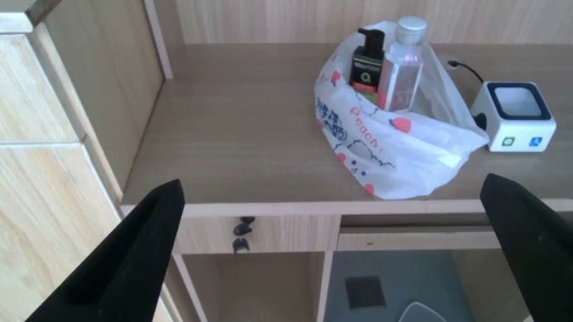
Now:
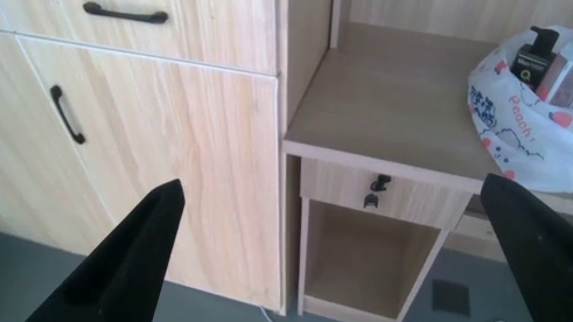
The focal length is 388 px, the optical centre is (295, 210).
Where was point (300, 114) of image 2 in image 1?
[138, 168]
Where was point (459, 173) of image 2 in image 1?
[320, 198]
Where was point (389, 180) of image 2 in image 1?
[253, 220]
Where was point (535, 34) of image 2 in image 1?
[363, 36]
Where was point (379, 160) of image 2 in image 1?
[234, 204]
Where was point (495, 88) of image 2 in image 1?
[336, 100]
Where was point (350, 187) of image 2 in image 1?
[216, 235]
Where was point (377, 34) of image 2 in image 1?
[216, 53]
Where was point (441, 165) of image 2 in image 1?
[301, 192]
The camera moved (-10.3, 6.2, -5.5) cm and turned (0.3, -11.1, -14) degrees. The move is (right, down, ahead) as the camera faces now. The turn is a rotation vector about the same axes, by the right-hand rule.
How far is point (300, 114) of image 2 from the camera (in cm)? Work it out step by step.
Same point in image 1: (138, 168)
Lens distortion: small
With the camera's turn undone = (138, 168) rotated by (-0.3, 11.1, 14) degrees = (233, 146)
Disparity in x = 233 − 300 = -67 px
Pixels from centre = 233 − 295 = -62 px
Depth = (focal length × move right − pixels from centre × move ahead) / disparity = (388 × (-10.3) − (-62) × (-5.5)) / (-67) = (-3996.4 − 341) / (-67) = -4337.4 / (-67) = 64.7 cm
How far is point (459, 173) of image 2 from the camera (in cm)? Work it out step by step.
Same point in image 1: (320, 198)
Lens distortion: small
With the camera's turn undone = (320, 198) rotated by (-0.3, 11.1, 14) degrees = (399, 216)
Disparity in x = 399 − 459 = -60 px
Pixels from centre = 399 − 295 = 104 px
Depth = (focal length × move right − pixels from centre × move ahead) / disparity = (388 × (-10.3) − 104 × (-5.5)) / (-60) = (-3996.4 − (-572)) / (-60) = -3424.4 / (-60) = 57.1 cm
